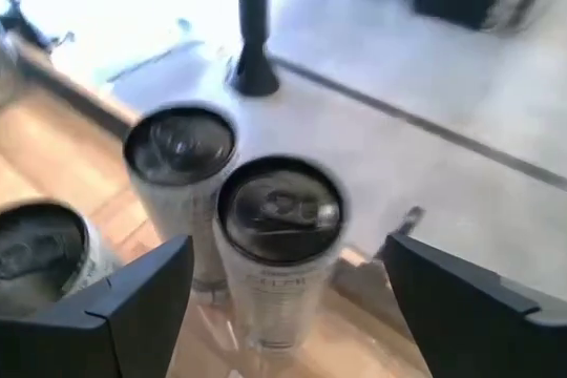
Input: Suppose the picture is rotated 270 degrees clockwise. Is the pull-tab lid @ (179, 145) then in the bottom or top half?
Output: Bottom.
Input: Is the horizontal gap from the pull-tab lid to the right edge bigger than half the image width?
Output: Yes.
